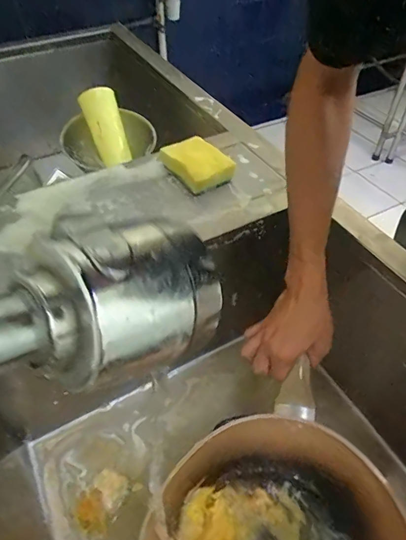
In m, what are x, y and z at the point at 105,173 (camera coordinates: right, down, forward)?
(-0.152, -0.151, 0.604)

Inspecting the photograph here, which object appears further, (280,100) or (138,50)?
(280,100)

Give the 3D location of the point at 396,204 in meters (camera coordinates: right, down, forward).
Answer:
(0.901, -0.303, 1.799)

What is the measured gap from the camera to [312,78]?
0.453 meters

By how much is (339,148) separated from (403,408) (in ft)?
1.559

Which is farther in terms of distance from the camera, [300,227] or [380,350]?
[380,350]

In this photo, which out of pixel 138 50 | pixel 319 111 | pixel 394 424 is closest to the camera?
pixel 319 111

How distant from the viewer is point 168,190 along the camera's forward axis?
0.576 meters

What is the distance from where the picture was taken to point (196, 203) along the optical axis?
558 millimetres

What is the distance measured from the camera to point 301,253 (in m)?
0.481

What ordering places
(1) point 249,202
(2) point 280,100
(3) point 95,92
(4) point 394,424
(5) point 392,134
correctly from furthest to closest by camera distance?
(2) point 280,100
(5) point 392,134
(3) point 95,92
(4) point 394,424
(1) point 249,202

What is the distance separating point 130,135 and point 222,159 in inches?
14.90

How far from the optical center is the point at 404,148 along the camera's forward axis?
2094mm

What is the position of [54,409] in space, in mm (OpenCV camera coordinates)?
(-230, 216, 599)

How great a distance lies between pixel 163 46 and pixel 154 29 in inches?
4.57

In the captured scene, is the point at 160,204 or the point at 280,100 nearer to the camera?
the point at 160,204

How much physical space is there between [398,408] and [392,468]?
12.2 centimetres

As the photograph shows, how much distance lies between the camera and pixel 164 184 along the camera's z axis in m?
0.588

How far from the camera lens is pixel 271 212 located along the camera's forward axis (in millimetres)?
545

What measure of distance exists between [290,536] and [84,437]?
0.346 m

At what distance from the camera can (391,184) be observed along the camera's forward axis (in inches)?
83.16

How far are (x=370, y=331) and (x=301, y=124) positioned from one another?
1.414 feet

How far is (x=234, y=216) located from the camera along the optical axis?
54.3cm
